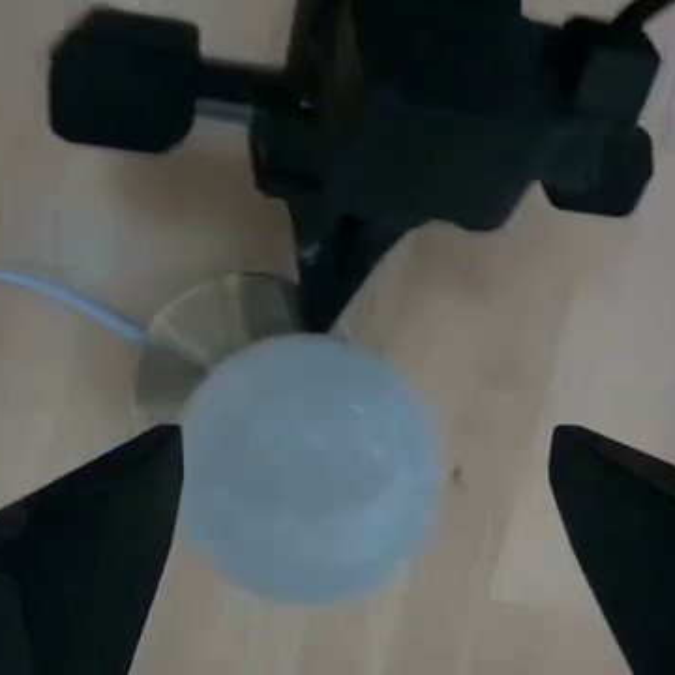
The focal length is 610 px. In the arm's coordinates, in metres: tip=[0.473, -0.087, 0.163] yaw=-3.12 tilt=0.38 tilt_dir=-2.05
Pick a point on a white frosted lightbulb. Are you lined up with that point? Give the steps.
White frosted lightbulb: at (304, 467)
Where the gripper would land: (338, 423)
Error right in the picture ≈ -0.007 m
Error up in the picture ≈ -0.010 m
Picture right, in the arm's axes = (cos(yaw), sin(yaw)) = (cos(-3.12), sin(-3.12)) = (-1.000, -0.022)
Picture up, in the arm's axes = (-sin(yaw), cos(yaw)) = (0.022, -1.000)
Move = error right × picture right + error up × picture up = -0.007 × (-1.000, -0.022) + (-0.010) × (0.022, -1.000) = (0.007, 0.010) m
Goal = tip + move = (0.473, -0.087) + (0.007, 0.010) = (0.480, -0.077) m
Length of the move = √(0.007² + 0.010²) = 0.012 m
Lined up (within 0.02 m)? 0.012 < 0.02, so yes
